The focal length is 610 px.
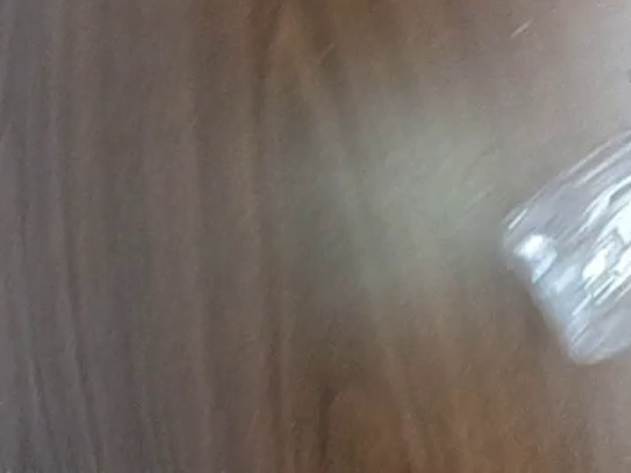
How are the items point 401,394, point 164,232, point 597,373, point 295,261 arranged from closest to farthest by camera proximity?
point 597,373 → point 401,394 → point 295,261 → point 164,232

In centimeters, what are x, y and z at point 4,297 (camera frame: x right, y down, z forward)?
(-17.9, 3.6, 31.7)

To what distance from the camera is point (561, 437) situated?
0.219m

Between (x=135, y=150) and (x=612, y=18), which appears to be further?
(x=135, y=150)

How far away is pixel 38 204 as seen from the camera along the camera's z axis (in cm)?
31.4

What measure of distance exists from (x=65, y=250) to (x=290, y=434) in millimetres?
153

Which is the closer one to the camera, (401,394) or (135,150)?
(401,394)

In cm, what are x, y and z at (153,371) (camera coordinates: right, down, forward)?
(-7.8, 6.5, 28.0)

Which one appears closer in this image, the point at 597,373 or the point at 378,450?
the point at 597,373

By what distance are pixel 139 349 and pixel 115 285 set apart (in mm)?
35

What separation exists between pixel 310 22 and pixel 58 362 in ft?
0.710

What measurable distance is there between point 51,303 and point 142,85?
0.125 meters

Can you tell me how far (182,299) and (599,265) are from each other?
185 mm

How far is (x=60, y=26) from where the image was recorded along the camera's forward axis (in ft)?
1.063

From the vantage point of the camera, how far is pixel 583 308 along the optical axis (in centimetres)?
17.2

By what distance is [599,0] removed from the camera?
22.9 centimetres

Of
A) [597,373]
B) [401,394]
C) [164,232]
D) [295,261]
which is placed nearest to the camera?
[597,373]

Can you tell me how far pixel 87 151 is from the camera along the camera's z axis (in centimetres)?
30.6

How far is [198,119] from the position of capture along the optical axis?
285 millimetres

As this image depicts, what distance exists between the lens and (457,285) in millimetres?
239

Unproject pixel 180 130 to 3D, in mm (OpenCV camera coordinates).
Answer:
(-66, -51, 287)

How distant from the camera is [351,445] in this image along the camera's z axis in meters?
0.246

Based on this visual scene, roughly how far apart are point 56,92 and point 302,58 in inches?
5.92
